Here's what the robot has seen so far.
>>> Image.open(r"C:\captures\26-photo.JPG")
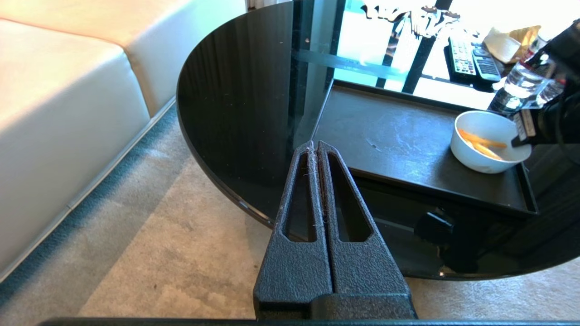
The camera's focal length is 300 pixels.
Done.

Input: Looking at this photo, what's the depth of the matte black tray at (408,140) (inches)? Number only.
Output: 21.0
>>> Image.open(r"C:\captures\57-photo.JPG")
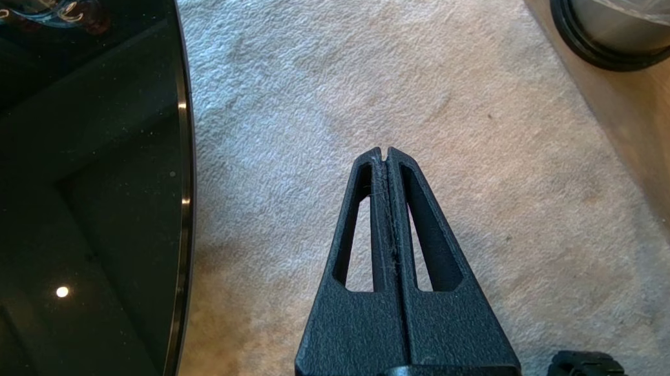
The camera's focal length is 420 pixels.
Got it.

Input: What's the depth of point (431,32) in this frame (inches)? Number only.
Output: 25.7
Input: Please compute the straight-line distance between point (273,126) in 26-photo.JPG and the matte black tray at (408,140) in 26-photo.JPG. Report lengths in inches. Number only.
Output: 9.6
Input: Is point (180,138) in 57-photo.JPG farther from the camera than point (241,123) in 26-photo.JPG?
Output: No
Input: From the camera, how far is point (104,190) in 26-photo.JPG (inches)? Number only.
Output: 38.7
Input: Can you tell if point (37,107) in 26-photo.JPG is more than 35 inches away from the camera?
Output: No
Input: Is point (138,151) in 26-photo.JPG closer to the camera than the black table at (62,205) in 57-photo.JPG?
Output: No
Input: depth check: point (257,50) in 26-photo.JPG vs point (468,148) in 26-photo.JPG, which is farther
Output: point (257,50) in 26-photo.JPG
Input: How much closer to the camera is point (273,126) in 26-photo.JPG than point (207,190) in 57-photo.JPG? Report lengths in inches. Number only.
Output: 4.2
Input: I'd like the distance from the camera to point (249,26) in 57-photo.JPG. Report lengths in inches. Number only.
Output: 26.0
